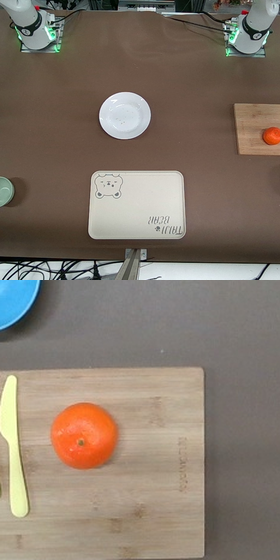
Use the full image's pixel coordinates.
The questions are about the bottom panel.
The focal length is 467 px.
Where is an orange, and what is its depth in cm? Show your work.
Location: (85, 435)
Endpoints: (50, 436), (118, 436)
Span in pixels = 118 − 50 = 68 px
Actual span ≈ 7.5 cm
Depth = focal length × actual span ÷ span in pixels = 467 × 7.5 ÷ 68 = 51.5 cm
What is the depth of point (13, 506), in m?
0.57
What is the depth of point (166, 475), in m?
0.57
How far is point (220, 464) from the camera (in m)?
0.58
